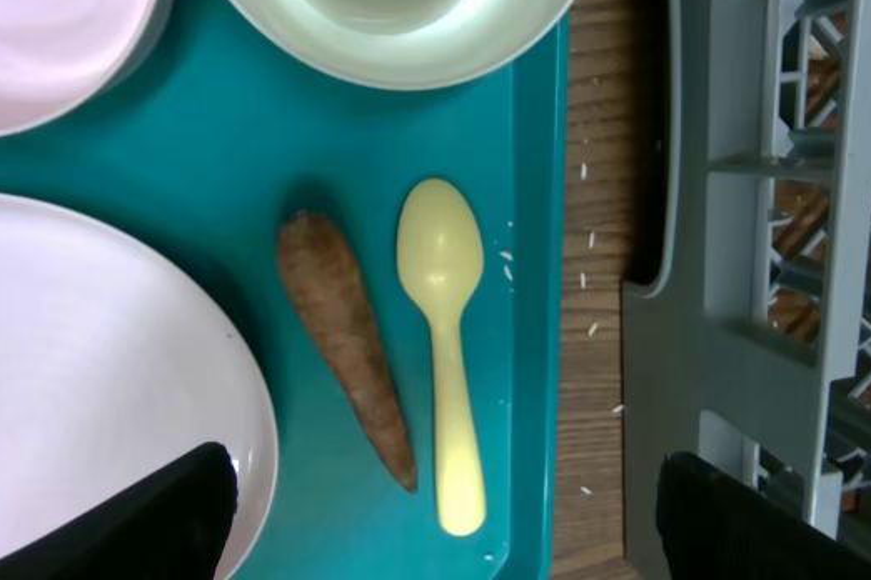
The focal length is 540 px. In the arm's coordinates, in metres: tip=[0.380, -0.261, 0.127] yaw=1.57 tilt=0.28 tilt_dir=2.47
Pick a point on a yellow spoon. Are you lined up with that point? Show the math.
Yellow spoon: at (441, 252)
Where the gripper would land: (390, 292)
Error right in the picture ≈ 0.019 m
Error up in the picture ≈ 0.017 m
Picture right, in the arm's axes = (cos(yaw), sin(yaw)) = (cos(1.57), sin(1.57)) = (0.001, 1.000)
Picture up, in the arm's axes = (-sin(yaw), cos(yaw)) = (-1.000, 0.001)
Move = error right · picture right + error up · picture up = 0.019 · (0.001, 1.000) + 0.017 · (-1.000, 0.001) = (-0.017, 0.019) m
Goal = tip + move = (0.380, -0.261) + (-0.017, 0.019) = (0.363, -0.242) m
Length of the move = √((-0.017)² + 0.019²) = 0.025 m
Lined up (within 0.02 m)? 0.025 ≥ 0.02, so no
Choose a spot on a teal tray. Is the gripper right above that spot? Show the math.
Teal tray: at (231, 139)
Where the gripper would land: (390, 292)
Error right in the picture ≈ -0.056 m
Error up in the picture ≈ 0.059 m
Picture right, in the arm's axes = (cos(yaw), sin(yaw)) = (cos(1.57), sin(1.57)) = (0.001, 1.000)
Picture up, in the arm's axes = (-sin(yaw), cos(yaw)) = (-1.000, 0.001)
Move = error right · picture right + error up · picture up = -0.056 · (0.001, 1.000) + 0.059 · (-1.000, 0.001) = (-0.059, -0.056) m
Goal = tip + move = (0.380, -0.261) + (-0.059, -0.056) = (0.321, -0.317) m
Length of the move = √((-0.059)² + (-0.056)²) = 0.081 m
Lined up (within 0.02 m)? 0.081 ≥ 0.02, so no
